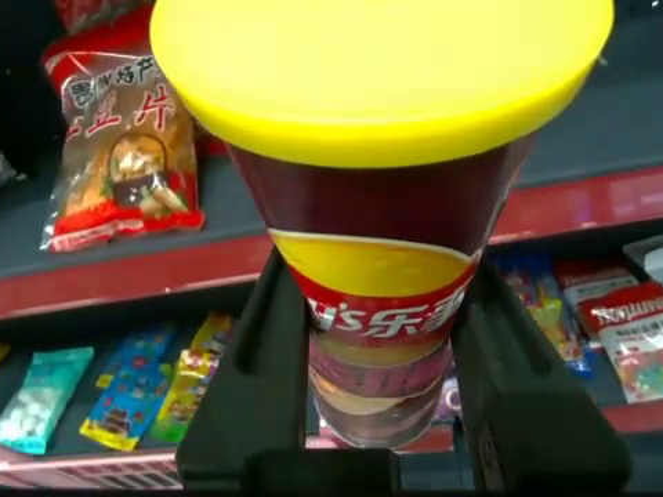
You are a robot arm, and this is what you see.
Q1. For this image, determine the depth of the spot at [225, 243]. [centimetres]
A1. approximately 41.0 cm

Q2. If you stretched a string from the spot at [51, 102] straight to the spot at [191, 140], how long would it be? [centimetres]
A2. approximately 31.1 cm

Q3. need distance the spot at [98, 343] to the spot at [185, 250]
[centimetres]
A3. approximately 64.4 cm

Q4. Identify whichever of the spot at [185, 250] and the spot at [98, 343] lies farther from the camera.
A4. the spot at [98, 343]

Q5. How far does the spot at [218, 177] lie from the point of view of this shot? [centimetres]
A5. approximately 50.3 cm

